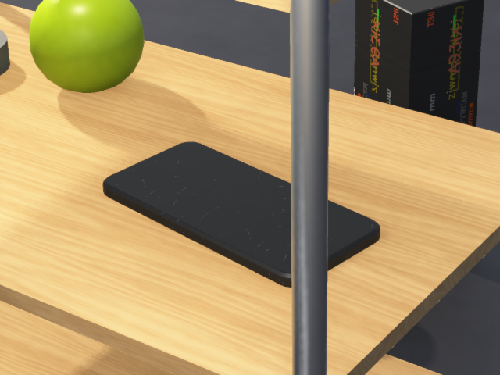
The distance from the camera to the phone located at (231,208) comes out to 29 in.
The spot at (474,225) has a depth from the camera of 28 in.
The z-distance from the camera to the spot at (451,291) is 41 in.
